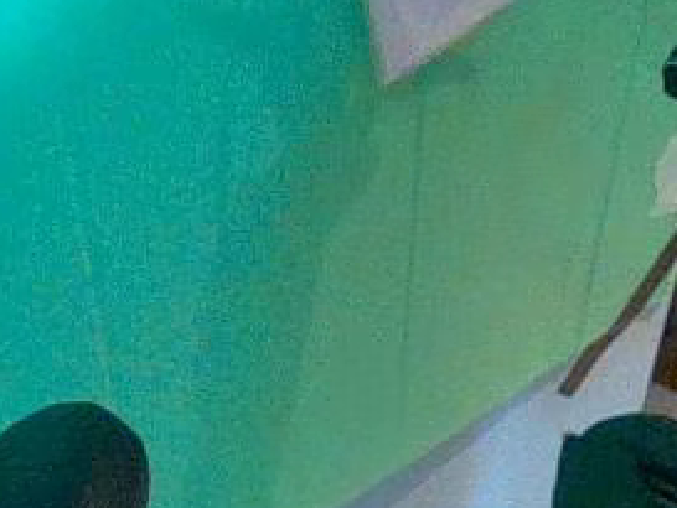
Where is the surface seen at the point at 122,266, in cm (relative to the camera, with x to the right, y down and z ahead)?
(-5.5, 0.3, 25.4)

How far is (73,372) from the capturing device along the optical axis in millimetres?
257

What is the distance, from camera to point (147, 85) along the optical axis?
0.238 m

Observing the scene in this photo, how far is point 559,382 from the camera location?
44.9 cm

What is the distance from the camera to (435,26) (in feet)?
0.961

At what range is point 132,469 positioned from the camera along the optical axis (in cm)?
9.5

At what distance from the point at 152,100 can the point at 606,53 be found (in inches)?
7.05

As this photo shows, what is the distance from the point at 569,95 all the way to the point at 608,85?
0.073ft

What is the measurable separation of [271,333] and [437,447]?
0.425ft

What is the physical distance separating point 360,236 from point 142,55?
0.329 feet

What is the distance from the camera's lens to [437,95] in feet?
1.006

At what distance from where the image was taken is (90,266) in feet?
0.811

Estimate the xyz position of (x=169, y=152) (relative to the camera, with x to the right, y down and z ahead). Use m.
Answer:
(-0.042, -0.025, 0.250)

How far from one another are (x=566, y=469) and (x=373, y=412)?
0.262 meters

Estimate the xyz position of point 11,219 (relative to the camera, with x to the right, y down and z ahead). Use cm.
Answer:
(-7.5, -0.8, 22.7)

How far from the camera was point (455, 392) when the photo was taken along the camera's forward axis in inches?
15.42

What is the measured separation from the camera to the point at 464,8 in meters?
0.299

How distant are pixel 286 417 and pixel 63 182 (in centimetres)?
12.4
